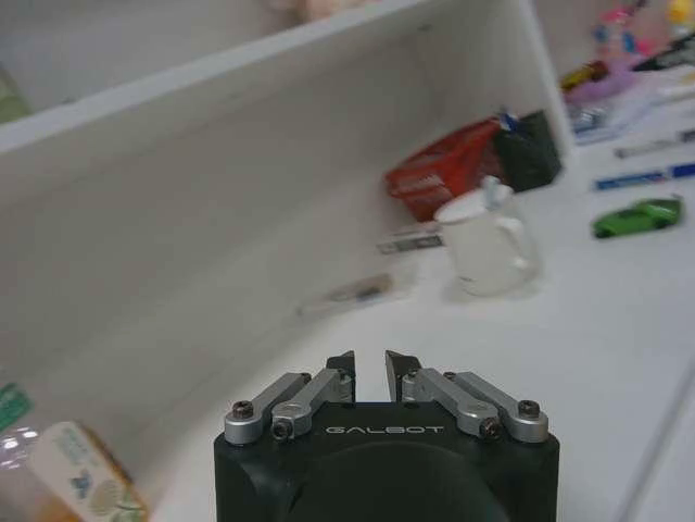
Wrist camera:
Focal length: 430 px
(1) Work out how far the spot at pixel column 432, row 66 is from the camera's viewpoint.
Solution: Depth: 87.4 cm.
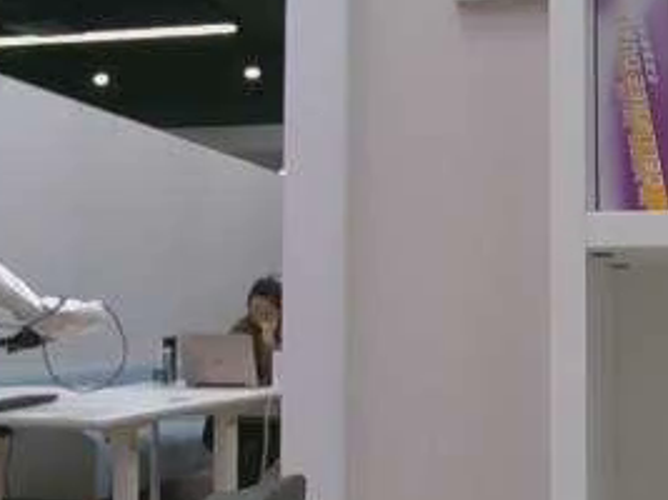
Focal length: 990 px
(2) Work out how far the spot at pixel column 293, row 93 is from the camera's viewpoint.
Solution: Depth: 79.3 cm.
